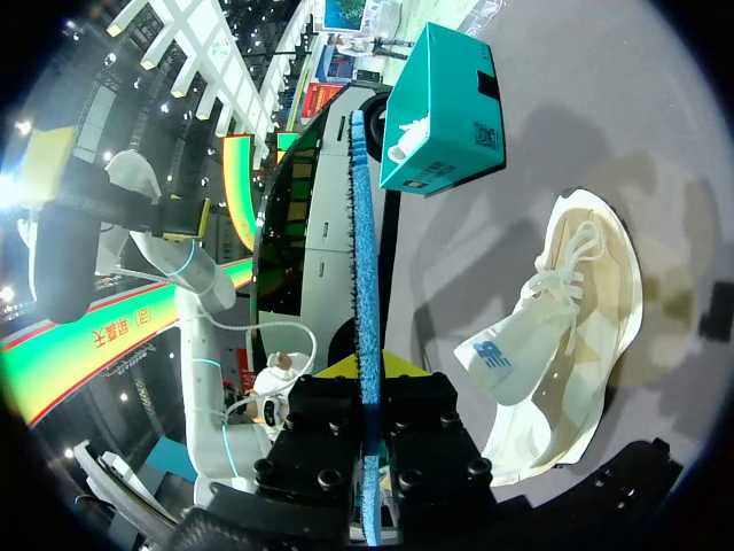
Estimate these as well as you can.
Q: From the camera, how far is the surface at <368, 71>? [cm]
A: The estimated depth of the surface at <368, 71> from the camera is 503.6 centimetres.
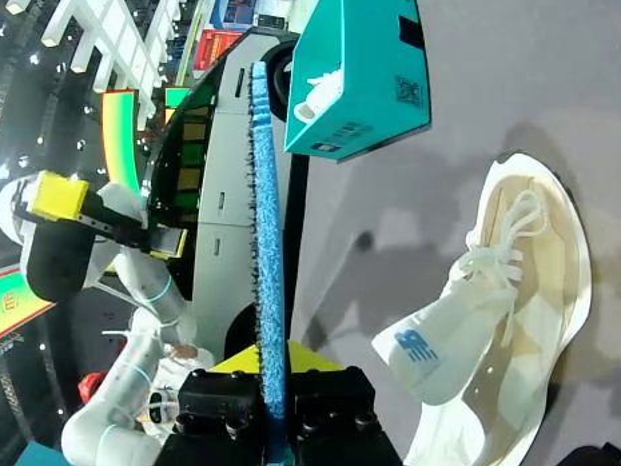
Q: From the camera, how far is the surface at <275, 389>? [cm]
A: The estimated depth of the surface at <275, 389> from the camera is 7.3 centimetres.
